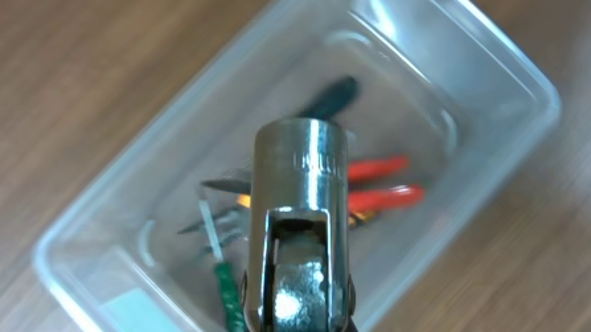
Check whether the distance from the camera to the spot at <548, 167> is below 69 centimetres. Yes
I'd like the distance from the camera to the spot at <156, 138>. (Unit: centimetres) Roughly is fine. About 28 centimetres.
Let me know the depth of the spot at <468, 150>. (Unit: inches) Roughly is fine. I'd say 14 inches.
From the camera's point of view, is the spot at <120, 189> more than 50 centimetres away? No
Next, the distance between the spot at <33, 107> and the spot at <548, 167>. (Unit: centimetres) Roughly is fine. Roughly 45 centimetres.
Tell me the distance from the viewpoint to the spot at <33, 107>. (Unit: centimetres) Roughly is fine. The depth is 37 centimetres.
